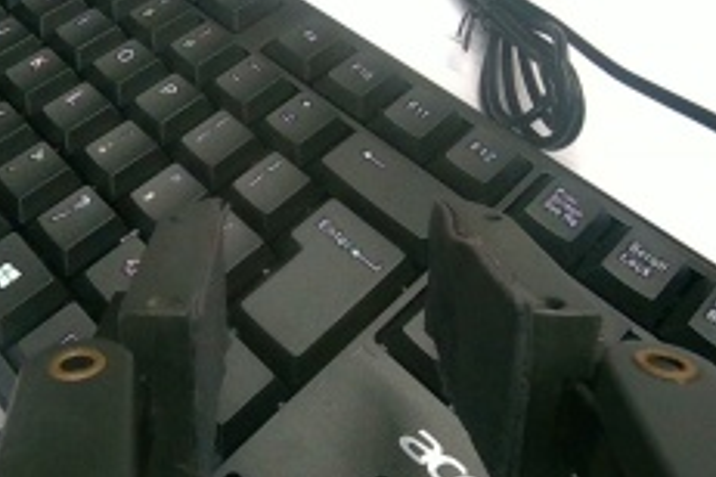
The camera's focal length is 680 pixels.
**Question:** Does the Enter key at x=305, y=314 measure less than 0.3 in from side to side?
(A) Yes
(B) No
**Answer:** B

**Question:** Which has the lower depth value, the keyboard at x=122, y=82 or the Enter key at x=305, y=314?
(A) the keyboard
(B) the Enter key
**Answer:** B

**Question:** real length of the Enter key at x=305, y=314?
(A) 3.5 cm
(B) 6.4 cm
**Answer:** A

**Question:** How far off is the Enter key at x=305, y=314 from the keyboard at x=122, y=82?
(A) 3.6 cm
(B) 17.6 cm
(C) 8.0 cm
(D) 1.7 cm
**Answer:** C

